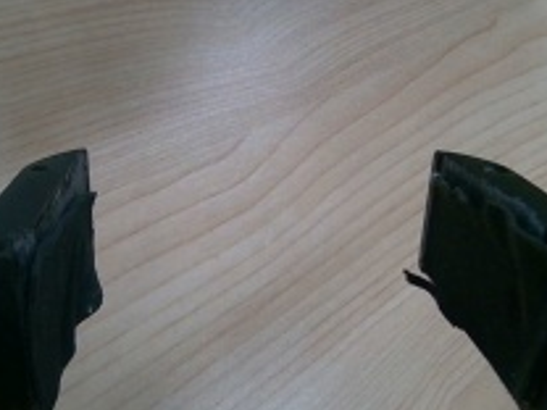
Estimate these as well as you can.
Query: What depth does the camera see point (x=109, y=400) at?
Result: Roughly 15.4 cm.
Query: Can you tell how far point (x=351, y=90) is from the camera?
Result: Roughly 22.2 cm.
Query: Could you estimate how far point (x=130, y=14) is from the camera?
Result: Roughly 17.8 cm.
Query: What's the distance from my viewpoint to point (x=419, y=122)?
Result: Roughly 23.9 cm.
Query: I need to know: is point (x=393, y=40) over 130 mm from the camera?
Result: Yes.
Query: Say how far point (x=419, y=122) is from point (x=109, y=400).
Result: Roughly 16.0 cm.
